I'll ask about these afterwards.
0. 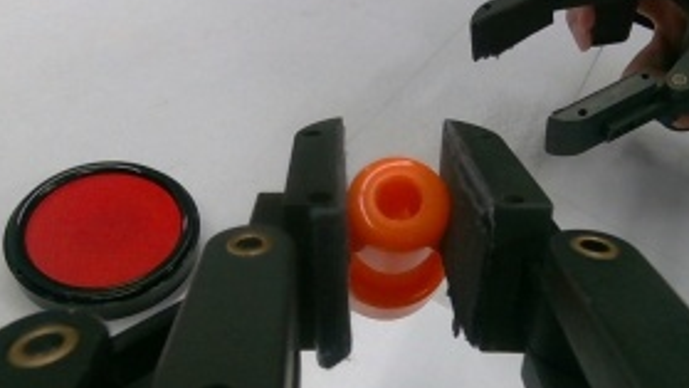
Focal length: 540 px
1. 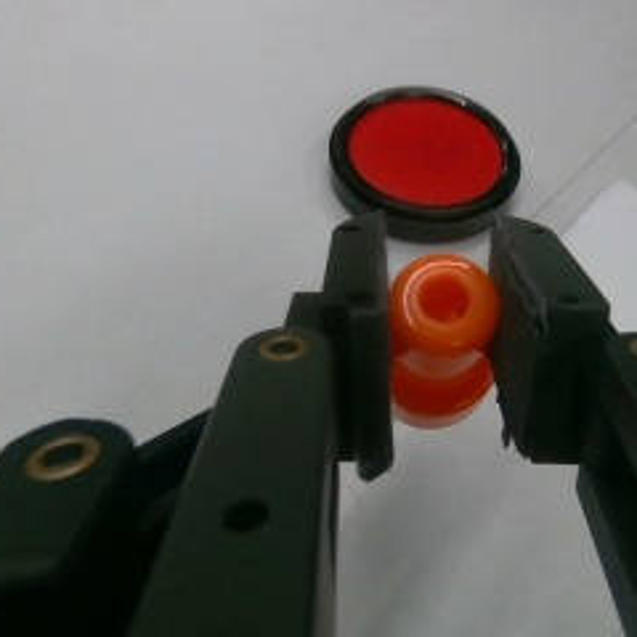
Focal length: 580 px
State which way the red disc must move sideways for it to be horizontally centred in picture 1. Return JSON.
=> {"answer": "left"}
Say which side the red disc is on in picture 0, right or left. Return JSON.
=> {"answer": "left"}
